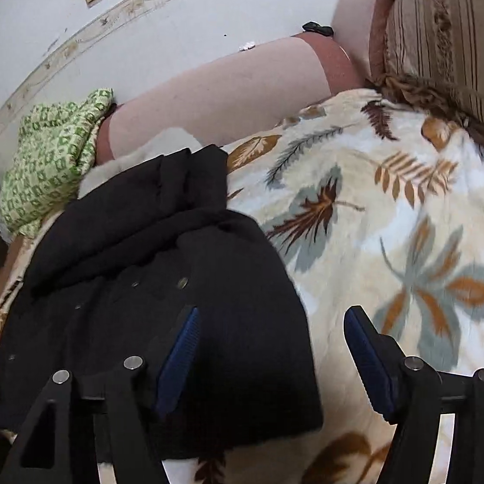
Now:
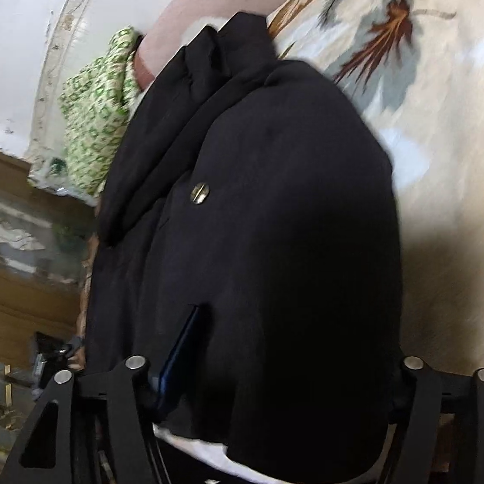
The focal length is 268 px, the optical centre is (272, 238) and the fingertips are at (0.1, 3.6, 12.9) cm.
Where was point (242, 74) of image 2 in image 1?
[205, 208]
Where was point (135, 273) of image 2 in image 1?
[74, 332]
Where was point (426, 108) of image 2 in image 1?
[323, 274]
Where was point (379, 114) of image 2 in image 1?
[293, 271]
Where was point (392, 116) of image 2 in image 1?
[301, 275]
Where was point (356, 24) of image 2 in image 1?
[294, 193]
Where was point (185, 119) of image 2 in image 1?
[148, 221]
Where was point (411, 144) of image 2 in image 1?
[309, 295]
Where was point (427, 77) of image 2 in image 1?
[329, 254]
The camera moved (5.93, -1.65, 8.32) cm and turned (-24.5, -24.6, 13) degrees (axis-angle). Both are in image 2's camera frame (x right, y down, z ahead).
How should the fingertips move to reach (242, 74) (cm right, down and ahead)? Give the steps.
In image 1: (205, 208)
Lens distortion: significant, but it mostly cancels in the depth
Corrected for the turn = (205, 208) rotated by (24.5, 24.6, -13) degrees = (301, 84)
Shift in x = 301 - 242 = 59 px
Pixels from centre = 301 - 272 = 29 px
Depth = (focal length * move right - pixels from centre * move ahead) / shift = (268 * 5.93 - 29 * 8.32) / 59 = (1589.24 - 241.28) / 59 = 1347.96 / 59 = 22.8 cm
Right of the camera ≈ -3.0 cm
Down from the camera ≈ -16.2 cm
Offset = (right, down, depth) - fingertips = (-3.0, -16.2, 22.8) - (0.1, 3.6, 12.9) = (-3.1, -19.8, 9.9) cm
If I closed now, would that point be between the fingertips? no
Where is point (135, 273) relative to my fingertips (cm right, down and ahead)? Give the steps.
In image 1: (74, 332)
Lens distortion: too large to triangulate
Depth ≈ 27.2 cm
Right of the camera ≈ -15.5 cm
Down from the camera ≈ 4.0 cm
Offset = (right, down, depth) - fingertips = (-15.5, 4.0, 27.2) - (0.1, 3.6, 12.9) = (-15.6, 0.4, 14.3) cm
If I closed now, would that point be between the fingertips? no
